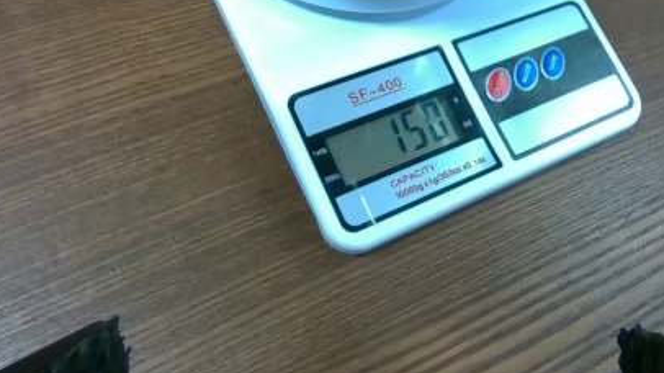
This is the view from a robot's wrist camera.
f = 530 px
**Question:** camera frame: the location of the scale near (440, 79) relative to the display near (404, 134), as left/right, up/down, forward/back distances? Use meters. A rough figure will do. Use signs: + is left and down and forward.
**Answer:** -0.01, -0.02, 0.01

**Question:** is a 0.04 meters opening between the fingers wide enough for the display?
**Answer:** Yes

